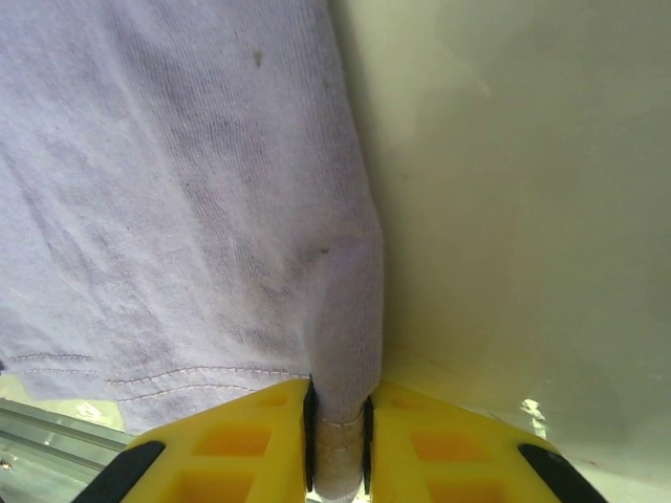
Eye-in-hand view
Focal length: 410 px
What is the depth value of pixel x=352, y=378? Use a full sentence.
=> Pixel x=352, y=378 has a depth from the camera of 7.9 cm.
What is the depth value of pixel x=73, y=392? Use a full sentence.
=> Pixel x=73, y=392 has a depth from the camera of 16.2 cm.
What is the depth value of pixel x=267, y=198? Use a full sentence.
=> Pixel x=267, y=198 has a depth from the camera of 7.6 cm.
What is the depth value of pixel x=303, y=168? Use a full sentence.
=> Pixel x=303, y=168 has a depth from the camera of 6.9 cm.
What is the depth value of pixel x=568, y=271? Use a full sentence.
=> Pixel x=568, y=271 has a depth from the camera of 6.4 cm.
